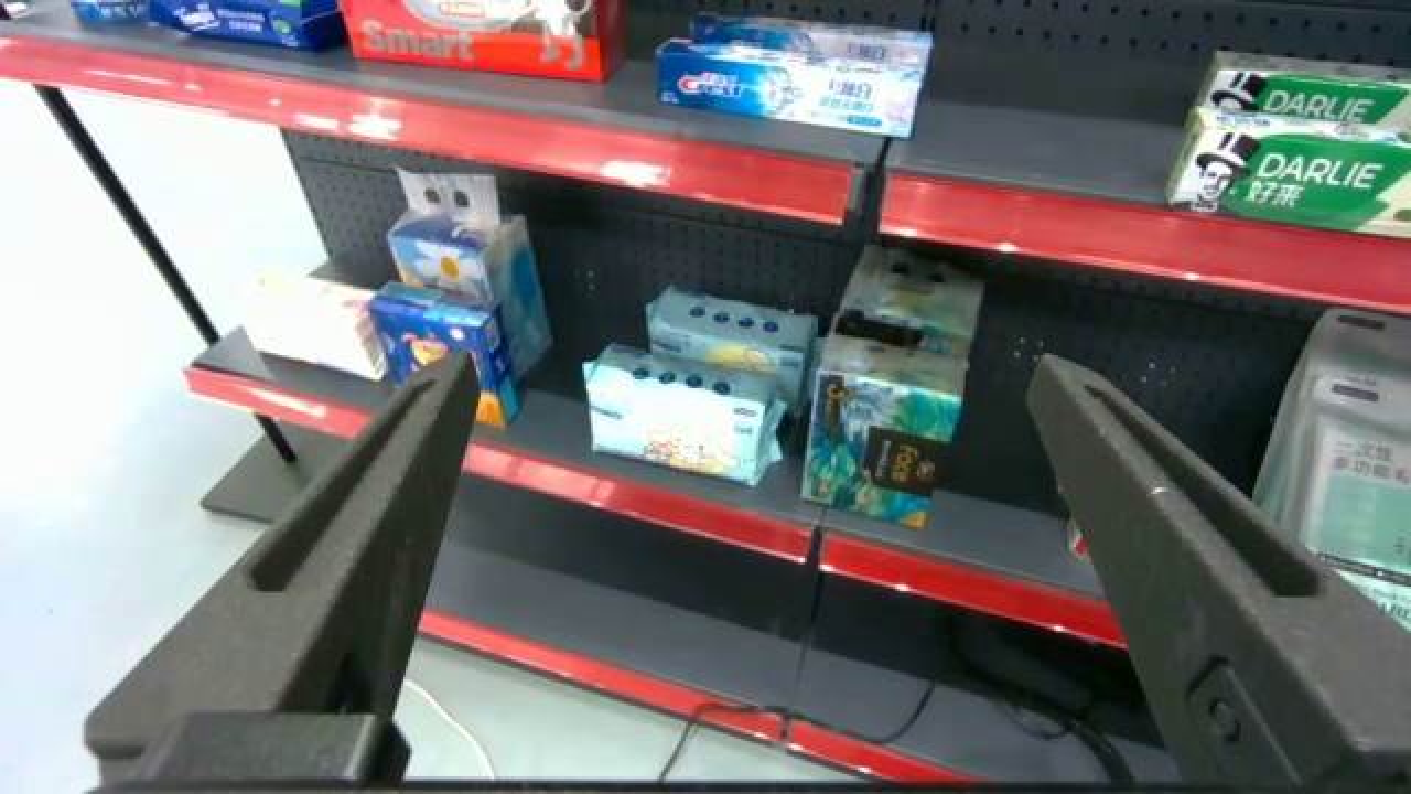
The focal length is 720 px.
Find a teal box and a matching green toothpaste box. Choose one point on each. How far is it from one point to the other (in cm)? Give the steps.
Teal box: at (889, 389), depth ≈ 65.2 cm
Matching green toothpaste box: at (1306, 173), depth ≈ 41.8 cm
Offset in the image plane ≈ 22.1 cm
Depth offset = 65.2 - 41.8 = 23.4 cm
Straight-line distance = √(offset in the image plane² + depth offset²) = √(22.1² + 23.4²) = 32.2 cm
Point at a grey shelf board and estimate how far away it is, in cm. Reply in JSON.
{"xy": [1002, 539], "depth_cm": 75.6}
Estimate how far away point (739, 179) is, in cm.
52.0
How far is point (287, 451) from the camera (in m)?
1.423
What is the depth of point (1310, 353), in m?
0.732
